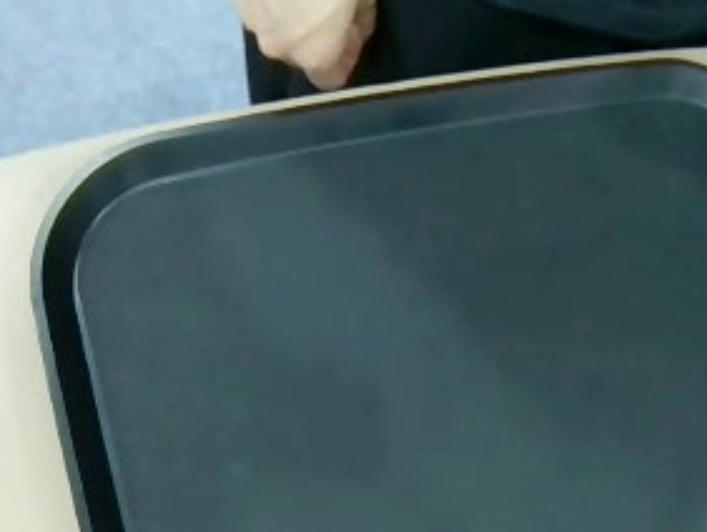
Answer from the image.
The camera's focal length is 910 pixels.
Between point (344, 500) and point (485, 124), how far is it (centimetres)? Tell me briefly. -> Between point (485, 124) and point (344, 500), the distance is 17.3 centimetres.
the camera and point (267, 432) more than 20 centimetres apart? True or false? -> true
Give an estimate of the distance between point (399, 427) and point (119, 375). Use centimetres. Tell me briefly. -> The actual distance between point (399, 427) and point (119, 375) is close to 10.5 centimetres.
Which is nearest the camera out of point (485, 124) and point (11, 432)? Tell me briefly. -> Of point (485, 124) and point (11, 432), the shallower in depth is point (11, 432).
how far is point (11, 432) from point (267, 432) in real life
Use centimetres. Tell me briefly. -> The segment joining point (267, 432) and point (11, 432) has a length of 9.4 centimetres.
